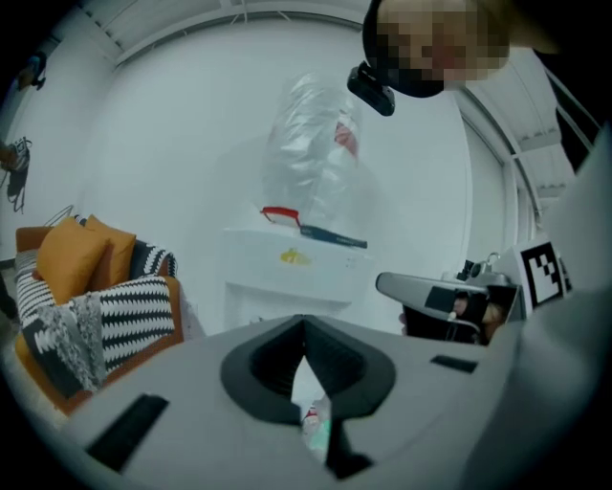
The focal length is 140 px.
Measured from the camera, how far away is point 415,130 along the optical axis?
51.2 centimetres

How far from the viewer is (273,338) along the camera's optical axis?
2.88 inches

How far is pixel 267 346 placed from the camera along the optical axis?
0.222ft

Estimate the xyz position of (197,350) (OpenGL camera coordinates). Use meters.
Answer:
(-0.052, -0.052, -0.051)

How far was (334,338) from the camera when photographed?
0.235 ft

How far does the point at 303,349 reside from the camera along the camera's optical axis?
10.0cm

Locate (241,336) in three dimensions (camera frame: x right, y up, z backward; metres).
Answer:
(-0.036, -0.052, -0.070)

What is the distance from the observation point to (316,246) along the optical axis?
0.871 ft

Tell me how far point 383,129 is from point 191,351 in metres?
0.835

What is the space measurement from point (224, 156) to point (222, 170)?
64mm

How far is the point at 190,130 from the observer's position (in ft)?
1.432

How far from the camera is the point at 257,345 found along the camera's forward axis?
0.208ft

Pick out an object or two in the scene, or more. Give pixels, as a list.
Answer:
- big water bottle (316, 164)
